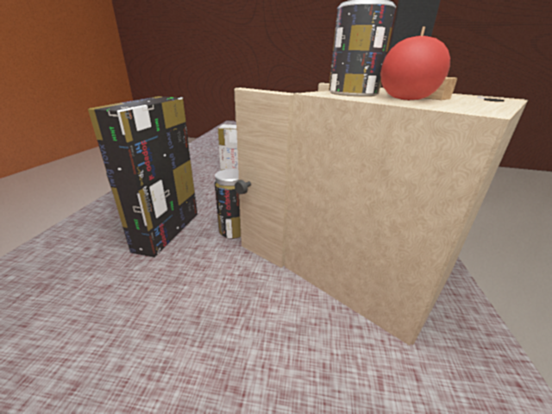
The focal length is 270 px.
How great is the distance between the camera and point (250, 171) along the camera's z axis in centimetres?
49.3

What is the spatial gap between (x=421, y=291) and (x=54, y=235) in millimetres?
755

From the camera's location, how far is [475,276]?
1688 millimetres

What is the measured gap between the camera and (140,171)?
0.484 metres

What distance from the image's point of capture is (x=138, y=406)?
0.321 meters

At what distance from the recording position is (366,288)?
0.420 m

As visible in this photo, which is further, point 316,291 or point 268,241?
point 268,241

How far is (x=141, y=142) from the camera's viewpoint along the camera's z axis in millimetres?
476

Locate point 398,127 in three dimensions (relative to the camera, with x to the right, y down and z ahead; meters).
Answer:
(0.141, -0.092, 0.308)

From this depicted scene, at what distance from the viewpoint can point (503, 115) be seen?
0.265 metres

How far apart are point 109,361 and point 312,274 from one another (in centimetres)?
33.5

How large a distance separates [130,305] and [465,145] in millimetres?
524

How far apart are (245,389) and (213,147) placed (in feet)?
3.637

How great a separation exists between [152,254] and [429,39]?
0.578m

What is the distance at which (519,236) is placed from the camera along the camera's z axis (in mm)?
2099

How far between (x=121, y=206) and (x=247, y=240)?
0.838 feet

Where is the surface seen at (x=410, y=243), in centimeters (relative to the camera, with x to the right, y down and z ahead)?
(17.4, 4.7, 34.5)

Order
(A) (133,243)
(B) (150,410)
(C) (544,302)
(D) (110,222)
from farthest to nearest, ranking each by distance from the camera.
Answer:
(C) (544,302)
(D) (110,222)
(A) (133,243)
(B) (150,410)

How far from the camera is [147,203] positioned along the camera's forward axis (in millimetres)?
517

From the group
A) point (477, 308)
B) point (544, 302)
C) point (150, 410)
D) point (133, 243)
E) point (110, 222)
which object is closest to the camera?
point (150, 410)

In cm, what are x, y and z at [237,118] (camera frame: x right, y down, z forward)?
(-6.7, -15.3, 46.5)

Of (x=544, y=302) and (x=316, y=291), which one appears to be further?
(x=544, y=302)
